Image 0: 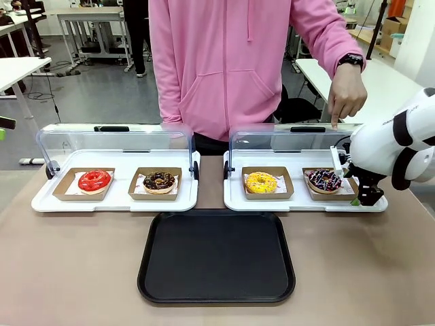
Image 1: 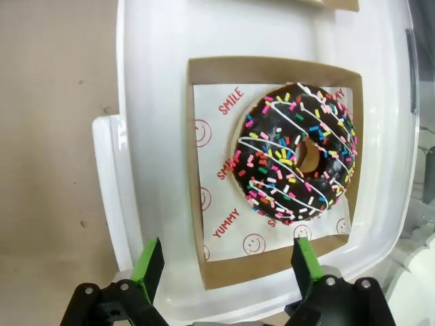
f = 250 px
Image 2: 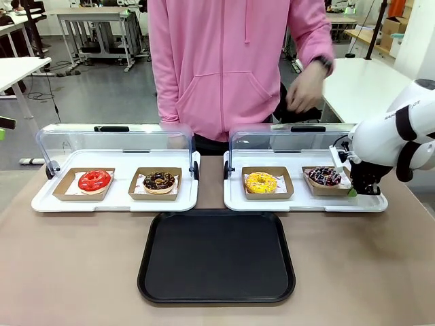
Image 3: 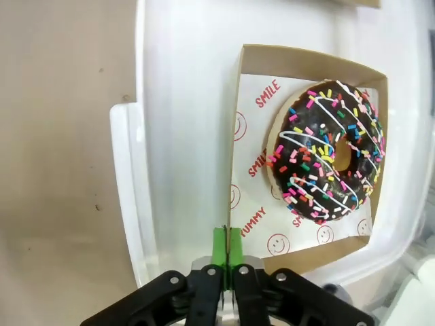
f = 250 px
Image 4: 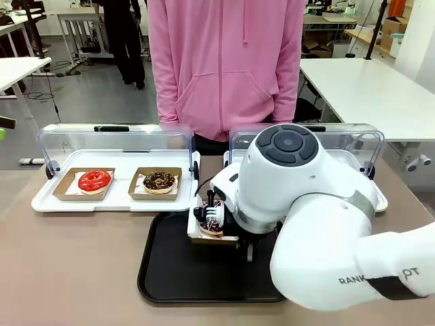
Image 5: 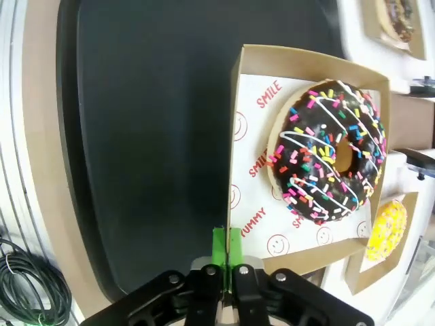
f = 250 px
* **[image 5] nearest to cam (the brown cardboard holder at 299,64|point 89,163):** the brown cardboard holder at 299,64
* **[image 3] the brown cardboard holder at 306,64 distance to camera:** 13.4 centimeters
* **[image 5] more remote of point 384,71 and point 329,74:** point 384,71
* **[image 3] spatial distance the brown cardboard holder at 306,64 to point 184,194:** 11.3 centimeters
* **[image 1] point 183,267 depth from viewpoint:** 17.5 centimeters
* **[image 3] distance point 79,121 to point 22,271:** 15.6 centimeters
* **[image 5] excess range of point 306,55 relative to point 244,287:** 3.1 centimeters
